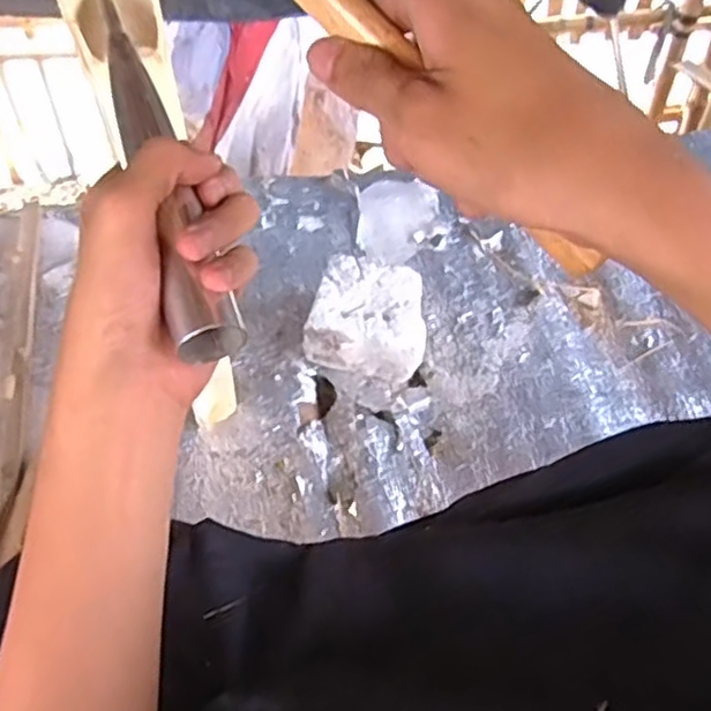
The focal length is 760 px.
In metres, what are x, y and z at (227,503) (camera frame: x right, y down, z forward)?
(-0.128, 0.149, 0.769)

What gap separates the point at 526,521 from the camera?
39.0cm

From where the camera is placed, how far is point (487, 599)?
0.383 meters

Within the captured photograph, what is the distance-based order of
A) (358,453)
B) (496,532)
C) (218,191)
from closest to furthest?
1. (218,191)
2. (496,532)
3. (358,453)

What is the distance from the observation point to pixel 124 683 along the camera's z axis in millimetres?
323

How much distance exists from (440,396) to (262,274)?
27.1 cm

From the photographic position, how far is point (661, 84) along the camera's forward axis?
153.2 centimetres

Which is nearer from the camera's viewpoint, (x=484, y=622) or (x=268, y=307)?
(x=484, y=622)

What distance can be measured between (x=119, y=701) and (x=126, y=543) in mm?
63

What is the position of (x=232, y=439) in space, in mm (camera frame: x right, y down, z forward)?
(-131, 89, 812)

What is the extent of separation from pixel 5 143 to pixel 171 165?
158.6 centimetres

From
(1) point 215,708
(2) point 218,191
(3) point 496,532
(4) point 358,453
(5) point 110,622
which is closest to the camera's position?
(5) point 110,622

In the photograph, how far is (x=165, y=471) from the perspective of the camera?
0.344 m

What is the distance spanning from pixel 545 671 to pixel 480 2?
0.894 ft

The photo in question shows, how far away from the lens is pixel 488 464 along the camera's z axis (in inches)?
31.41

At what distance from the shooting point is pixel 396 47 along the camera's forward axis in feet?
0.918

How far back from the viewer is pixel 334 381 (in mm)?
858

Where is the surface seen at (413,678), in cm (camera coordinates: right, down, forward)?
(3.0, 16.5, 39.3)

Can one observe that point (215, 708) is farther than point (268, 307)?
No

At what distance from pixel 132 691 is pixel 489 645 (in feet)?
0.535

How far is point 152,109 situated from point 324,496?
48.5cm

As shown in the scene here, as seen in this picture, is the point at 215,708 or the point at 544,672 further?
the point at 215,708

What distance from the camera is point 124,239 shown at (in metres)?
0.316
